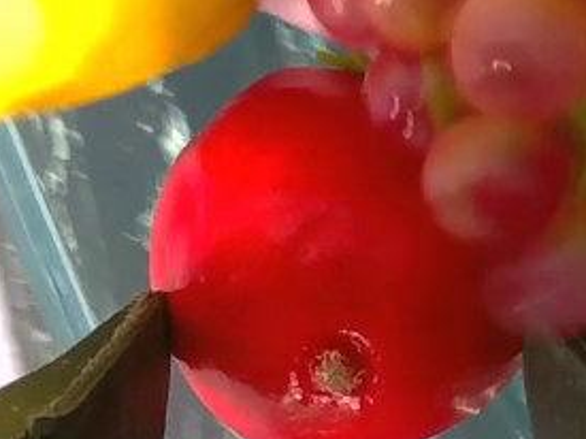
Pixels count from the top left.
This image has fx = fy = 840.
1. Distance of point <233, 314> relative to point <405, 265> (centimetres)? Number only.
2.9
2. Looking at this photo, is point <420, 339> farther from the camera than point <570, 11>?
Yes.
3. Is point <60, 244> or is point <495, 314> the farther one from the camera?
point <60, 244>
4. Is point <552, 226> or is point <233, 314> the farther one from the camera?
point <233, 314>
